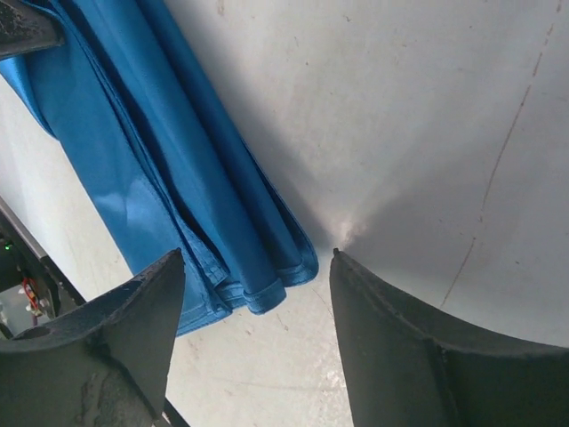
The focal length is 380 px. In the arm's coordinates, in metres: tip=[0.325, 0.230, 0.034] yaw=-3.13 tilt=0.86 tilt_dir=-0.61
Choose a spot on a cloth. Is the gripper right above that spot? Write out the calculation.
Cloth: at (114, 89)
Going straight down, the gripper lands at: (278, 244)
Gap right in the image: about -0.117 m
Gap up in the image: about 0.051 m
Image right, in the arm's axes = (cos(yaw), sin(yaw)) = (cos(-3.13), sin(-3.13)) = (-1.000, -0.012)
Image up, in the arm's axes = (-sin(yaw), cos(yaw)) = (0.012, -1.000)
Move = gap right * image right + gap up * image up = -0.117 * (-1.000, -0.012) + 0.051 * (0.012, -1.000) = (0.118, -0.050) m
Goal = tip + move = (0.325, 0.230) + (0.118, -0.050) = (0.443, 0.180) m
Distance to move = sqrt(0.118^2 + (-0.050)^2) = 0.128 m
Lined up (within 0.02 m)? 0.128 >= 0.02, so no
